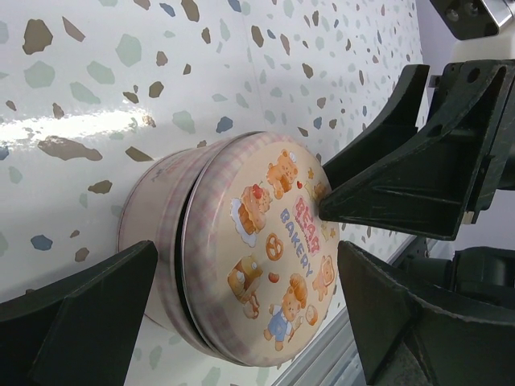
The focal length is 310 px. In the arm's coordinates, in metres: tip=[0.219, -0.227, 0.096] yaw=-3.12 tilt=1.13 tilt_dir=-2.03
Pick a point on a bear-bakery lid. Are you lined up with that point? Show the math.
Bear-bakery lid: pixel (260, 275)
Going straight down, the gripper lands at: (241, 247)
Offset right in the picture: about 0.014 m
Offset up in the picture: about -0.014 m
Picture right, in the arm's axes = (cos(yaw), sin(yaw)) = (cos(-3.12), sin(-3.12)) = (-1.000, -0.022)
Picture up, in the arm's axes = (-sin(yaw), cos(yaw)) = (0.022, -1.000)
Move = offset right * picture right + offset up * picture up = 0.014 * (-1.000, -0.022) + (-0.014) * (0.022, -1.000) = (-0.014, 0.014) m
Goal = tip + move = (0.219, -0.227) + (-0.014, 0.014) = (0.205, -0.213) m
Distance to move = sqrt((-0.014)^2 + 0.014^2) = 0.01980 m
Lined up (within 0.02 m)? 0.01980 < 0.02, so yes
